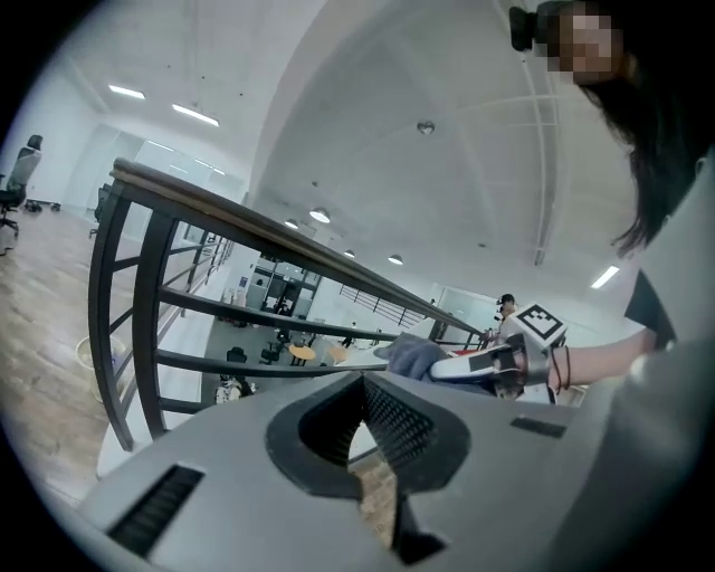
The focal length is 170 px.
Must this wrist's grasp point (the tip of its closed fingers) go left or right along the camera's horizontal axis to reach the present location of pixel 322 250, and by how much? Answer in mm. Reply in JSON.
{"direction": "left", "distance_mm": 128}

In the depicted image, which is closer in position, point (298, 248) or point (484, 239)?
point (298, 248)

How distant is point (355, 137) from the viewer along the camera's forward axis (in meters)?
2.29

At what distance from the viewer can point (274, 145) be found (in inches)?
66.01

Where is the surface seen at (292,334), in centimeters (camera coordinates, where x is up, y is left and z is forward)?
(-224.7, 324.1, 743.1)

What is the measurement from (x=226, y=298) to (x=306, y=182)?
611.5 cm

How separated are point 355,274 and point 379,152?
117.08 inches

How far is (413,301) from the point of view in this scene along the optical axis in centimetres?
90.6

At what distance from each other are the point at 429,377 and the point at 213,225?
0.53 meters

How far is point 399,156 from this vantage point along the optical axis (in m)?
2.43

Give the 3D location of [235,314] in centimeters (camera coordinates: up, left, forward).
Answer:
(-7.7, 34.8, 40.0)

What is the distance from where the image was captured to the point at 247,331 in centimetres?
669.2

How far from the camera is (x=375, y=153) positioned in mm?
2523

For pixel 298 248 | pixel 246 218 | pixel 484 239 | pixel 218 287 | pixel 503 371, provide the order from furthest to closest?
pixel 484 239, pixel 218 287, pixel 298 248, pixel 246 218, pixel 503 371

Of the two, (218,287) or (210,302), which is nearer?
(210,302)

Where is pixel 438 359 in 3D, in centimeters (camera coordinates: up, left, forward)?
(-10.2, -10.8, 21.4)

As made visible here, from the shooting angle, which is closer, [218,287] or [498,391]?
[498,391]

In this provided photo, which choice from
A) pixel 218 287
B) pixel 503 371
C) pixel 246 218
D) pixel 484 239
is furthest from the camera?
pixel 484 239

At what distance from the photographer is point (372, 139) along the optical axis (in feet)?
7.29

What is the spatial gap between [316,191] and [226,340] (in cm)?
619.0

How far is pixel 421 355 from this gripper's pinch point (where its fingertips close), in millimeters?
134

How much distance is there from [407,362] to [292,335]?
26.894 feet

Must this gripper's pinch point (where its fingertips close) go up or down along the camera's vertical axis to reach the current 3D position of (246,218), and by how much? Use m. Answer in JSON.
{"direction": "up", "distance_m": 0.222}

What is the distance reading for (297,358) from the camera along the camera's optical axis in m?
5.89

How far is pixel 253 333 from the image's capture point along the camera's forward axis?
6809mm

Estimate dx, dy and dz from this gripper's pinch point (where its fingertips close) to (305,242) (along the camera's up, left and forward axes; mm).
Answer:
(180, 169, 356)

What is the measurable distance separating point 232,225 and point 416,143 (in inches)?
112.81
